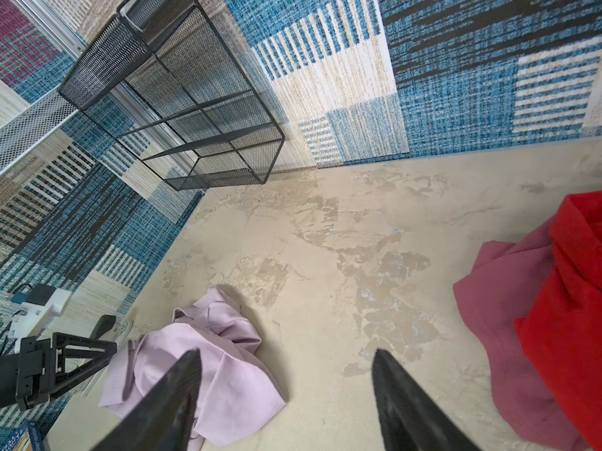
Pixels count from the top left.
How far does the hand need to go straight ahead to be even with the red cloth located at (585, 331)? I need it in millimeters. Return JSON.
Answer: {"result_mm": 55}
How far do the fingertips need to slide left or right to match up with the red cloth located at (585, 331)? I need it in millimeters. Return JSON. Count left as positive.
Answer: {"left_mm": -197}
